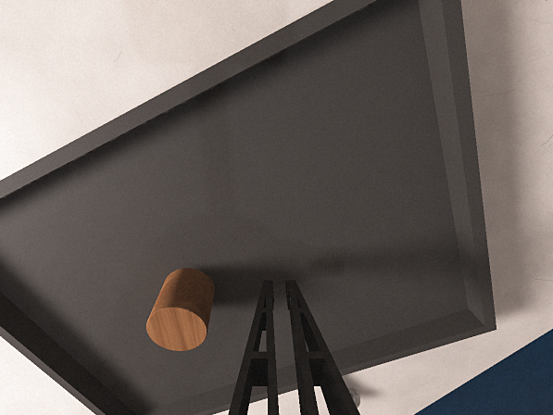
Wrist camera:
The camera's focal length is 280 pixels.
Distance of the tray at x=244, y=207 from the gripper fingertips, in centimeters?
5.0 centimeters
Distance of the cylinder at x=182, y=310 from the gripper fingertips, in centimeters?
5.5 centimeters
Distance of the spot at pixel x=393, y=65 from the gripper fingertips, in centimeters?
12.5 centimeters
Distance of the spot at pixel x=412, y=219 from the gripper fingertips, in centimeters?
8.8 centimeters
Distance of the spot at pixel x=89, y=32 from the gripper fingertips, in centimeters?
15.5 centimeters
